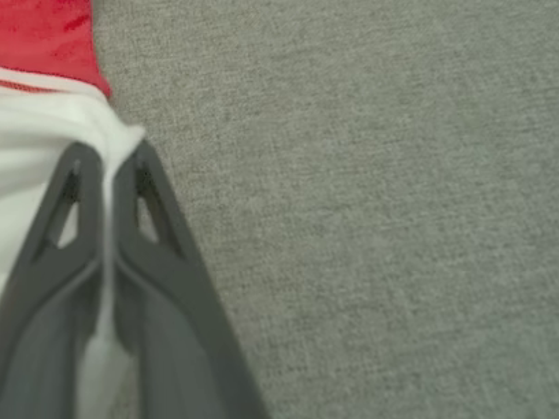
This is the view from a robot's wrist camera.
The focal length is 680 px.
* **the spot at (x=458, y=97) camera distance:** 0.190 meters.
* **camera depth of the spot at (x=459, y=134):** 0.183 meters.
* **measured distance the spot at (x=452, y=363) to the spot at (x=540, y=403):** 0.016 meters.
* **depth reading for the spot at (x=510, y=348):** 0.157 meters.
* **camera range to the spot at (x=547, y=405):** 0.152 meters.
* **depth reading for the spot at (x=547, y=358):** 0.156 meters.
